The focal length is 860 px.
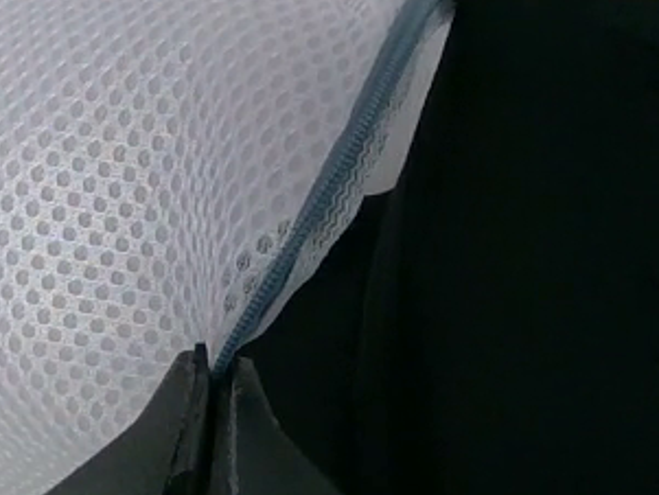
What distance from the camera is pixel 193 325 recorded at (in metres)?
0.149

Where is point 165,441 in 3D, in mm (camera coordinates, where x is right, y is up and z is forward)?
(-19, -23, 100)

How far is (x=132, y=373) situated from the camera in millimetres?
151

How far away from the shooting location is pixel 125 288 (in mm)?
150

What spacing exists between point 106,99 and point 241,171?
2.8 cm

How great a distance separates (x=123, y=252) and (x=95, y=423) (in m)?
0.032

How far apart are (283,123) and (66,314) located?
5.2 cm

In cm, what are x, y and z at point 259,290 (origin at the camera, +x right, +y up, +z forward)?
(-1.2, -0.7, 14.9)

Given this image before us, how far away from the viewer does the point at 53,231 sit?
149 mm

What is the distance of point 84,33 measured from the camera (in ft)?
0.529

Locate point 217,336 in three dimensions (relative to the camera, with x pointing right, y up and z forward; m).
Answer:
(-0.019, -0.015, 0.148)

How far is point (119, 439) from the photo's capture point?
0.330 feet

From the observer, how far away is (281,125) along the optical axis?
0.156 metres

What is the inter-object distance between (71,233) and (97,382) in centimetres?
2.7

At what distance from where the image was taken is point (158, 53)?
0.522ft

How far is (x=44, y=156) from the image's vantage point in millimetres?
150
